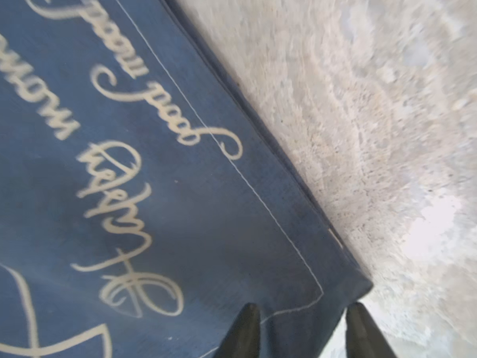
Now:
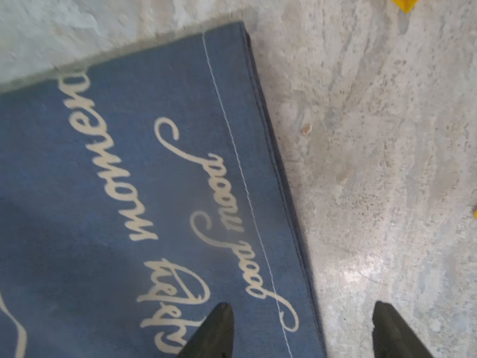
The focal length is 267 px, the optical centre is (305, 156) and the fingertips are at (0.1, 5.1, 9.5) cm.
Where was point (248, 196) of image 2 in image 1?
[138, 30]
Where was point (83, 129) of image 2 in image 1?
out of view
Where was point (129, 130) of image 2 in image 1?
[10, 17]
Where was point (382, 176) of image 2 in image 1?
out of view
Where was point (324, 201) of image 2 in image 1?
[204, 0]
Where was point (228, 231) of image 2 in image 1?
[133, 78]
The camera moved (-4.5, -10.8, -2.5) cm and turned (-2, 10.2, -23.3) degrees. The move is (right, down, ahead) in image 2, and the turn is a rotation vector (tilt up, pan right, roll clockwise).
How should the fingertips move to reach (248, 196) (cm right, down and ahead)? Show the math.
In image 1: (138, 30)
Lens distortion: small
Without the rotation = (138, 30) rotated by (2, -10.2, 23.3) degrees = (139, -72)
Parallax in y = -72 − 196 = -268 px
Pixels from centre = -72 − 156 = -228 px
Depth = (focal length × move down − pixels from centre × move ahead) / parallax = (267 × (-10.8) − (-228) × (-2.5)) / (-268) = (-2883.6 − 570) / (-268) = -3453.6 / (-268) = 12.9 cm
Right of the camera = (x − centre x) × depth / focal length = (248 − 305) × 12.9 / 267 = -2.8 cm
Down from the camera = (y − centre y) × depth / focal length = (196 − 156) × 12.9 / 267 = 1.9 cm
Offset = (right, down, depth) − fingertips = (-2.8, 1.9, 12.9) − (0.1, 5.1, 9.5) = (-2.9, -3.2, 3.4) cm
Between the fingers? no
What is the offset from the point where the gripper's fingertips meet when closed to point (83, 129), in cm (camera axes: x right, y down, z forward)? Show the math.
In image 1: out of view, so can't triangulate
Depth ≈ 12.7 cm
Right of the camera = (x − centre x) × depth / focal length = (83 − 305) × 12.7 / 267 = -10.6 cm
Down from the camera = (y − centre y) × depth / focal length = (129 − 156) × 12.7 / 267 = -1.3 cm
Offset = (right, down, depth) − fingertips = (-10.6, -1.3, 12.7) − (0.1, 5.1, 9.5) = (-10.7, -6.4, 3.2) cm
Between the fingers? no
